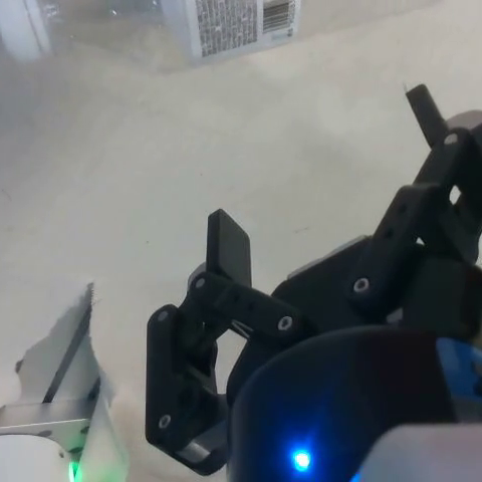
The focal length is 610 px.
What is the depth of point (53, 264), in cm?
41.5
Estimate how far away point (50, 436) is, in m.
0.550
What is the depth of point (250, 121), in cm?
38.0
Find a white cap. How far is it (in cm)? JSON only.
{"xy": [20, 24], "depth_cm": 24.3}
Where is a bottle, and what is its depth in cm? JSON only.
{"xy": [253, 27], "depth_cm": 25.8}
